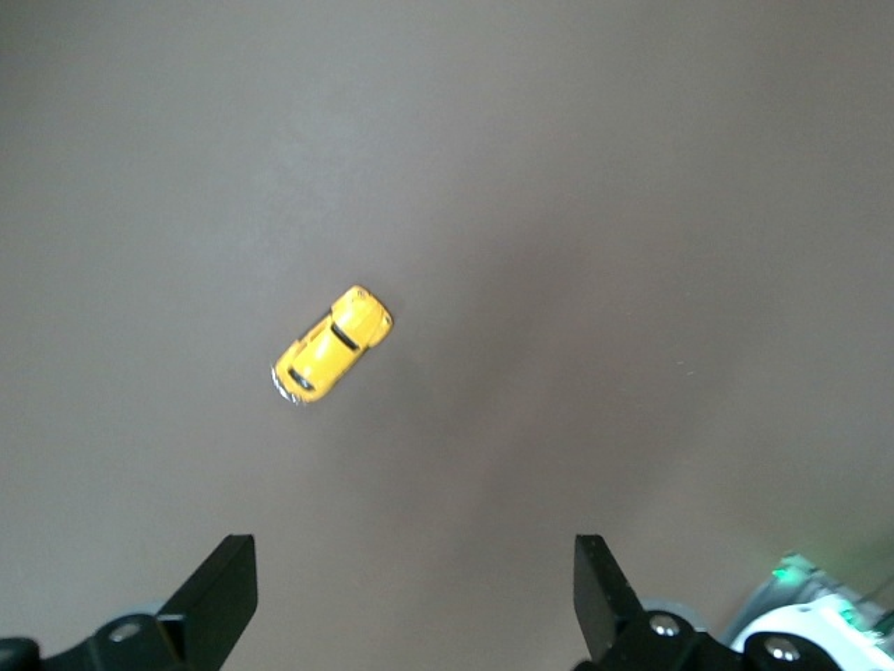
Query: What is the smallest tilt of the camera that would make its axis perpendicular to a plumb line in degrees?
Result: 77°
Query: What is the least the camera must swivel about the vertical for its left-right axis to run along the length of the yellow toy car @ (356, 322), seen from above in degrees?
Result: 42°
